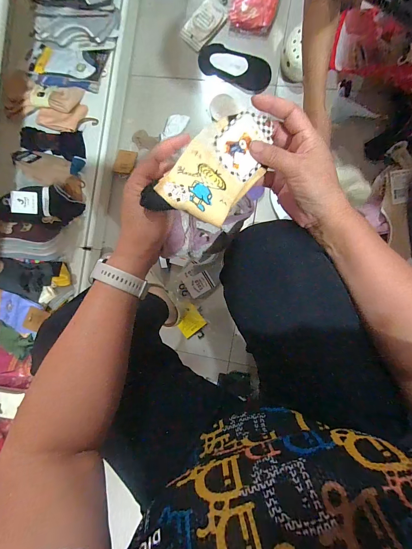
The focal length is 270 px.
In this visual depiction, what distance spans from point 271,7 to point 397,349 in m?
0.957

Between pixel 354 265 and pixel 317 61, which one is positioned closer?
pixel 354 265

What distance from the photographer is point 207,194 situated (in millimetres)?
290

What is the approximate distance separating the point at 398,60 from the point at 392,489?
83.7 cm

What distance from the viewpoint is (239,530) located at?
189 mm

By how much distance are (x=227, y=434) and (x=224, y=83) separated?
0.902 meters

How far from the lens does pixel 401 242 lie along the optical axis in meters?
0.665

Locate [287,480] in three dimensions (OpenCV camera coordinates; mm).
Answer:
(63, 158, 210)

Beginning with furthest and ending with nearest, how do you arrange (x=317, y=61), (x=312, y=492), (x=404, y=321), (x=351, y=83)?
1. (x=351, y=83)
2. (x=317, y=61)
3. (x=404, y=321)
4. (x=312, y=492)

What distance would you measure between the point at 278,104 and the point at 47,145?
686mm

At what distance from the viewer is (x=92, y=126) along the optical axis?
737 millimetres

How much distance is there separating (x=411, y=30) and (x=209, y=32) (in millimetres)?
515

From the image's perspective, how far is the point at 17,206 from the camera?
736 mm

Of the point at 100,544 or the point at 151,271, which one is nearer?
the point at 100,544

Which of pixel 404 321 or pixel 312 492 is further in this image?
pixel 404 321

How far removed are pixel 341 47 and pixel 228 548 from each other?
91.3 cm

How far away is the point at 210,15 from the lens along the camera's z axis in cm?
80.0

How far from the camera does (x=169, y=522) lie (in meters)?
0.202

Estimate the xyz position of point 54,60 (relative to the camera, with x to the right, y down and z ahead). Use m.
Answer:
(-0.402, -0.568, 0.726)

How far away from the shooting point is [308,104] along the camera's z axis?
594 mm

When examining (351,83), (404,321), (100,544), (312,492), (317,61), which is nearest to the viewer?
(312,492)

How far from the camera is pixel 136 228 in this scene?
302 millimetres

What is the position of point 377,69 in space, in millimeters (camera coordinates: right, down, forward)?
(427, -509, 679)
